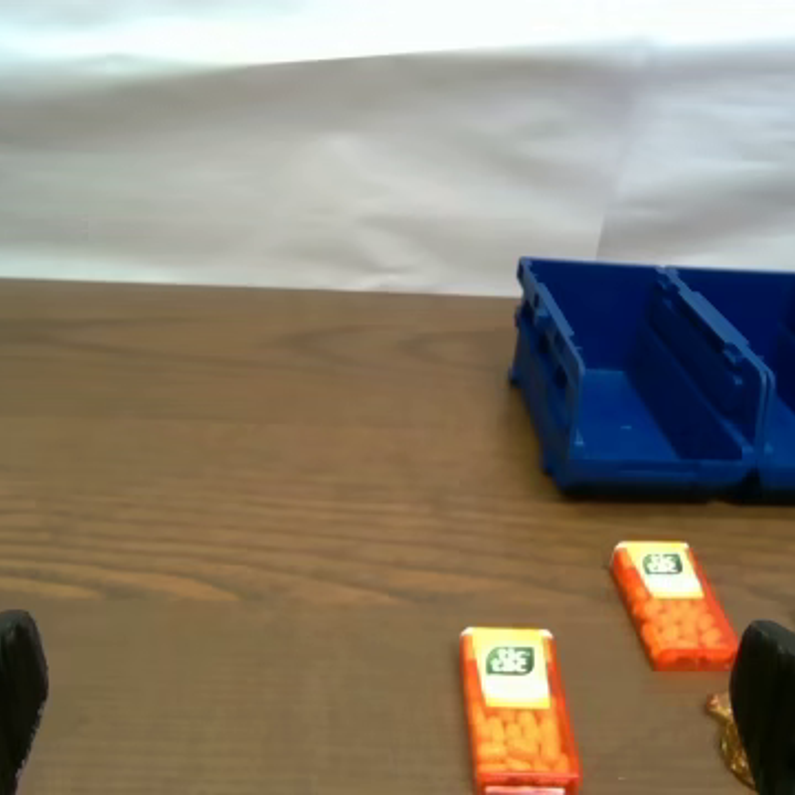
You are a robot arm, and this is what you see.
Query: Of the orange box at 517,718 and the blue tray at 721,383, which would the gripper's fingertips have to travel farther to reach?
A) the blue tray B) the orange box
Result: A
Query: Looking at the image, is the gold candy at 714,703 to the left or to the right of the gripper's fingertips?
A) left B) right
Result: B
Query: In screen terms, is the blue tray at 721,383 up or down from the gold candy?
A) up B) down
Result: A
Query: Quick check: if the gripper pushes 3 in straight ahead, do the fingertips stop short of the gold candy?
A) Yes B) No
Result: A
